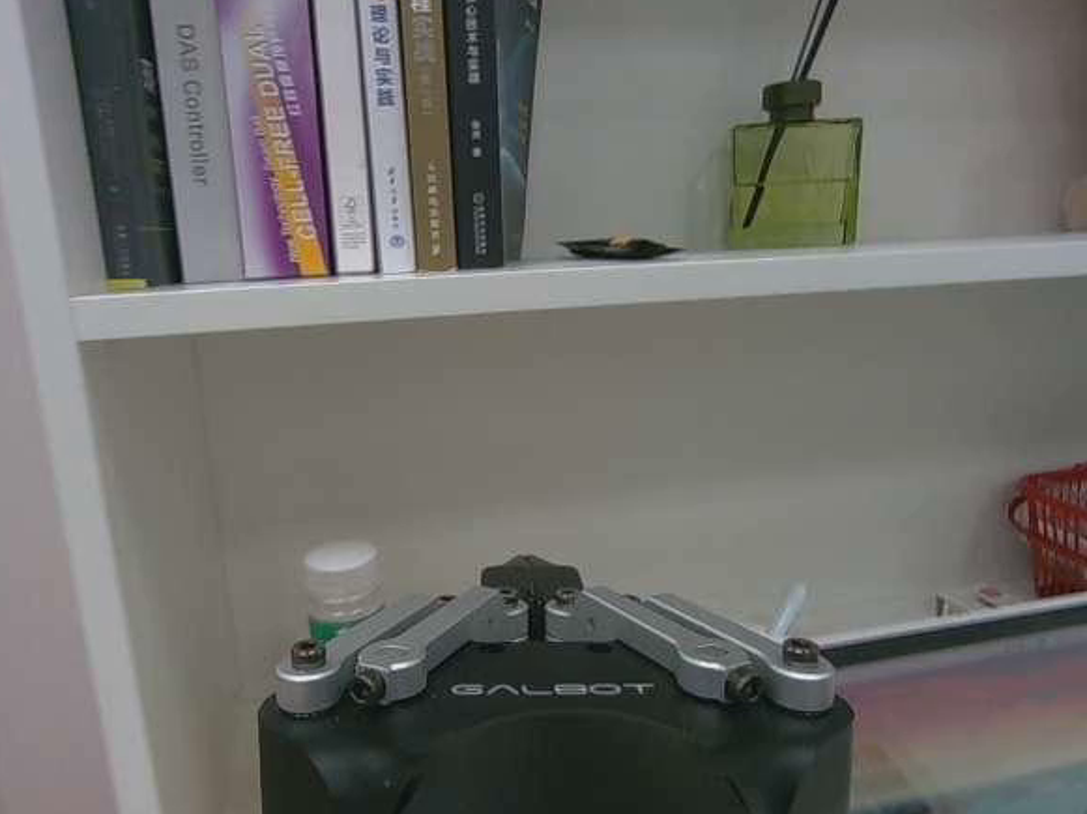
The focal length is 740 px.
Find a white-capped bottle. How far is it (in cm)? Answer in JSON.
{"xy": [339, 588], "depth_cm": 35.0}
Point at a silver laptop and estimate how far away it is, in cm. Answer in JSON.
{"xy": [975, 736], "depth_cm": 28.5}
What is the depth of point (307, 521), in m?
0.54
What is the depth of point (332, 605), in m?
0.35
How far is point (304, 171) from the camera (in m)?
0.33
